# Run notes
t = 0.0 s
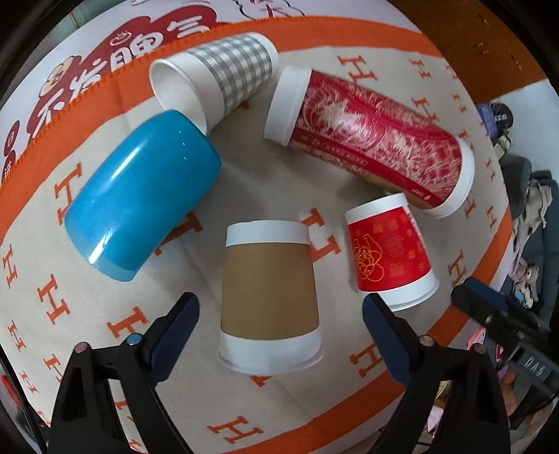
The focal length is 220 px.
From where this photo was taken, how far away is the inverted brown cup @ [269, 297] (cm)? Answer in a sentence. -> I'd say 11.2 cm.
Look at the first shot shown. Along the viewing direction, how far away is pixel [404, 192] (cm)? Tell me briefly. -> Roughly 15.0 cm.
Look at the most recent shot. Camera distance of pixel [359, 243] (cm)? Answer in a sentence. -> I'd say 15.3 cm.
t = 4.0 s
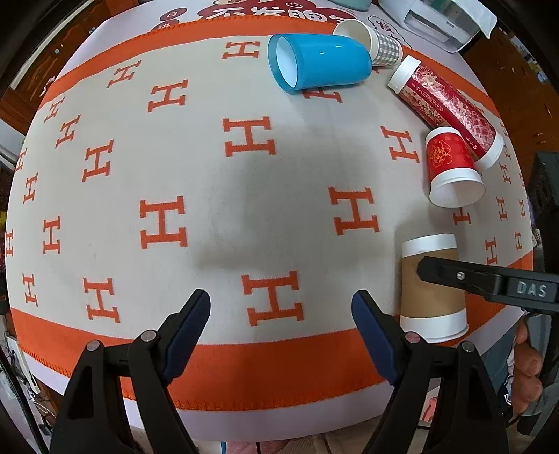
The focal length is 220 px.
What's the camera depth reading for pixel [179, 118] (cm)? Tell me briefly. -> 18.3 cm, roughly.
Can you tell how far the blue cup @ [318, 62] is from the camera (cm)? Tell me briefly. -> About 15.4 cm from the camera.
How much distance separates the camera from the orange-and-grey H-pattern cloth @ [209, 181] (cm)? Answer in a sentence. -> It's roughly 18.1 cm from the lens.
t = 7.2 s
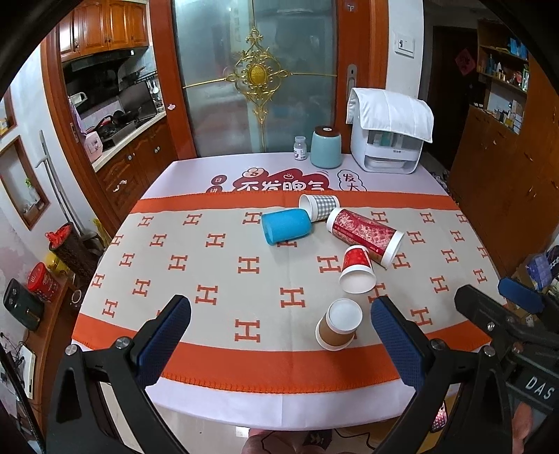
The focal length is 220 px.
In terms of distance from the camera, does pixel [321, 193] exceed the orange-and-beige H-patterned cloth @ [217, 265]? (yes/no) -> yes
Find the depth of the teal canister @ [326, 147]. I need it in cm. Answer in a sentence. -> Its depth is about 68.7 cm.
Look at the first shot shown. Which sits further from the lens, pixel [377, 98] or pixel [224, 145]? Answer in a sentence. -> Pixel [224, 145] is the farther one.
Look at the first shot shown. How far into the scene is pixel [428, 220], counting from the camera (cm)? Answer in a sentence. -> I'd estimate 21.2 cm.
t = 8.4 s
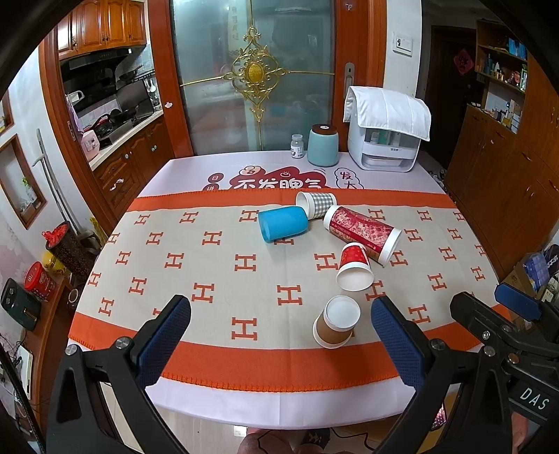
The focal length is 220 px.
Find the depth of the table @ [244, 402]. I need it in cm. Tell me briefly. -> Looks like 27.3 cm.
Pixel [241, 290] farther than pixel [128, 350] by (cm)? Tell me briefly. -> Something like 36.2 cm.
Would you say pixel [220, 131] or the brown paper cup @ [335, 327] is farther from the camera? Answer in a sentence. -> It's pixel [220, 131].
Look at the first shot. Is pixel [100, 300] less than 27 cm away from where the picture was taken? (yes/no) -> yes
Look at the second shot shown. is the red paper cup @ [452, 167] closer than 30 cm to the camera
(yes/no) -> yes
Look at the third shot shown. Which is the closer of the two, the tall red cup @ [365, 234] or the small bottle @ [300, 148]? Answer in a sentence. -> It looks like the tall red cup is nearer.
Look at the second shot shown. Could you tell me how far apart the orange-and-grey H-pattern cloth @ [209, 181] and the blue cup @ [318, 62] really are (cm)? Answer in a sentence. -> I get 15.7 cm.
